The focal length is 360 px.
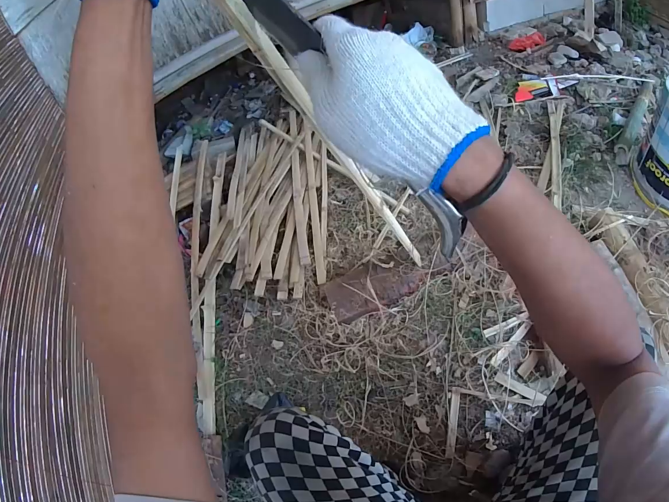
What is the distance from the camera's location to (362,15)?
210.8 cm

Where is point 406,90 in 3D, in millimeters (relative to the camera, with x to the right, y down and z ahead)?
(39, -87, 177)

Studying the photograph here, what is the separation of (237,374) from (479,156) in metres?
0.853

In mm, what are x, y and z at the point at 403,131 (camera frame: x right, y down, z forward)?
(37, -63, 179)

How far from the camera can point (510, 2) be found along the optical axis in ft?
5.025

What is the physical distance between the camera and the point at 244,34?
0.756 ft

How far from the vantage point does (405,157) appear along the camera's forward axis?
18.6cm

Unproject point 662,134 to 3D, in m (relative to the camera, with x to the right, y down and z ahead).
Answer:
(0.988, -0.346, 0.681)

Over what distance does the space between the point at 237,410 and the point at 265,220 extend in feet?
1.894

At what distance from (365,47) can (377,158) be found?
68 mm

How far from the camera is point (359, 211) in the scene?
3.508ft

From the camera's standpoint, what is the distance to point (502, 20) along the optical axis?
158.3cm

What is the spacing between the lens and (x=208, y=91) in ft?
7.295

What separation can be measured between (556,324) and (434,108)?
0.187 meters

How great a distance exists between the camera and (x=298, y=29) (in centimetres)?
22.2

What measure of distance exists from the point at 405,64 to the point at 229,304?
936 mm

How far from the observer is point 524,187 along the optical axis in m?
0.184
